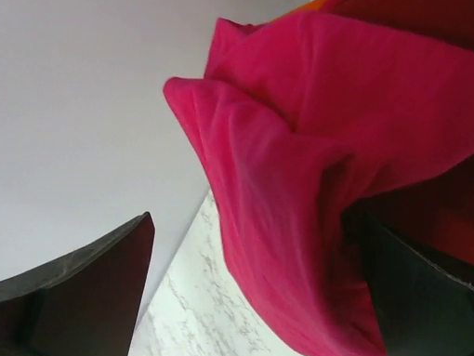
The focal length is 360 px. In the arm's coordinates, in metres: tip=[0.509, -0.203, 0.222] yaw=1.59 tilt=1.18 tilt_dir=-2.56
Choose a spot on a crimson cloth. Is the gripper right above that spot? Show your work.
Crimson cloth: at (385, 99)
Where the gripper would land: (472, 208)
Error right in the image ≈ 0.043 m (measured parallel to the ground, though from here the point appears left of the landing spot)
Error up in the image ≈ 0.048 m
Image right, in the arm's axes = (cos(yaw), sin(yaw)) = (cos(1.59), sin(1.59)) = (-0.019, 1.000)
Image up, in the arm's axes = (-sin(yaw), cos(yaw)) = (-1.000, -0.019)
Move = error right × image right + error up × image up = 0.043 × (-0.019, 1.000) + 0.048 × (-1.000, -0.019) = (-0.049, 0.042) m
Goal = tip + move = (0.509, -0.203) + (-0.049, 0.042) = (0.460, -0.161) m
Distance to move = √((-0.049)² + 0.042²) = 0.065 m
Lined up (within 0.02 m)? 0.065 ≥ 0.02, so no
